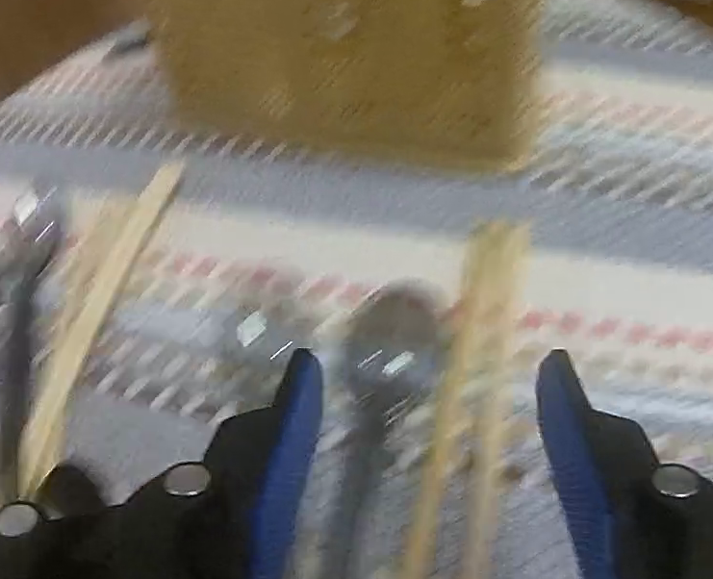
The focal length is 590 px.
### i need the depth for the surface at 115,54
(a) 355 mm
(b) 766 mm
a

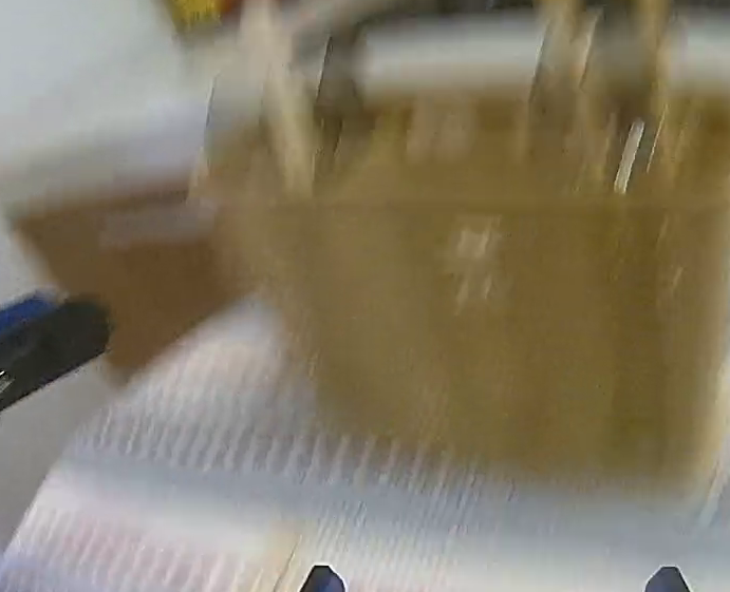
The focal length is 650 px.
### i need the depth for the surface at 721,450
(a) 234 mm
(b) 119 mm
a

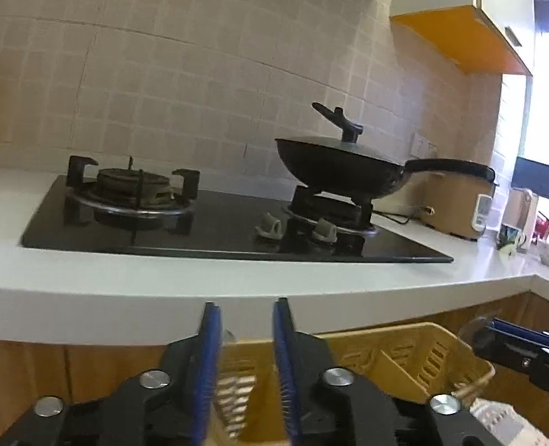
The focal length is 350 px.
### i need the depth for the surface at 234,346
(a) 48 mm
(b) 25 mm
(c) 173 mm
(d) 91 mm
c

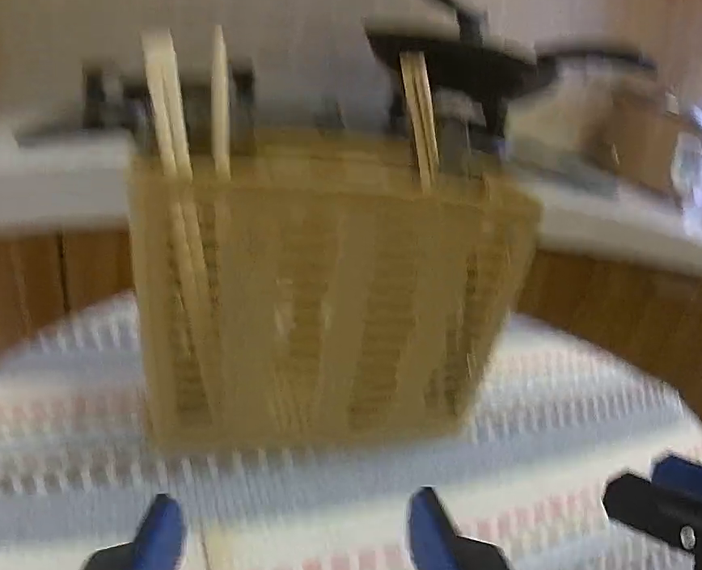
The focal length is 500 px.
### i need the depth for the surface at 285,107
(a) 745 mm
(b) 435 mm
a

